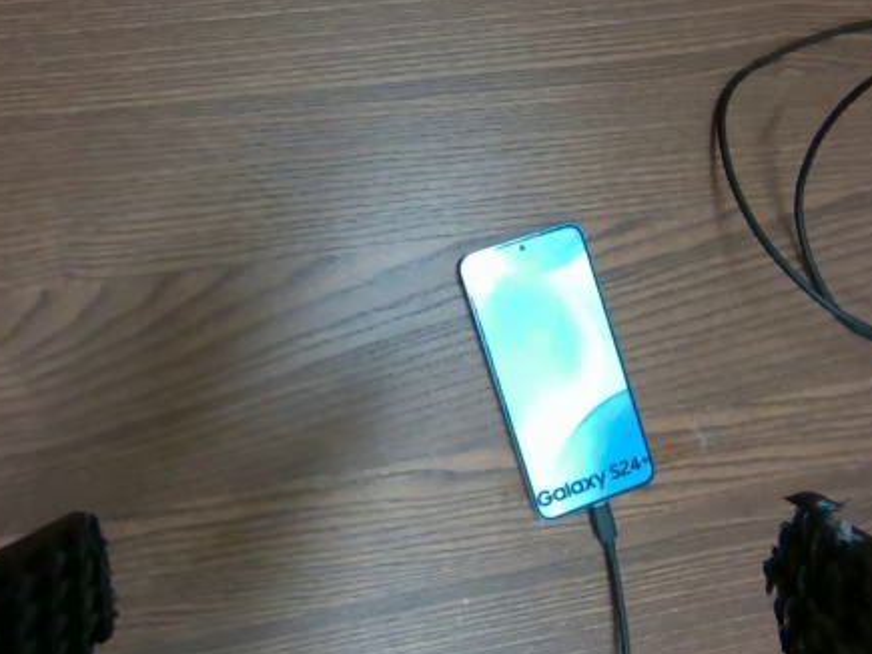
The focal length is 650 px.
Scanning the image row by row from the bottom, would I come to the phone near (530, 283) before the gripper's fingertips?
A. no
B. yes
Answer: A
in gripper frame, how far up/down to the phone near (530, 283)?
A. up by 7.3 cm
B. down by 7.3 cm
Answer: B
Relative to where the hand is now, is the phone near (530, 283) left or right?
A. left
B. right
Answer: B
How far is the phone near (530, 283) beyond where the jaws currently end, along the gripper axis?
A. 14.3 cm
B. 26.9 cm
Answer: B
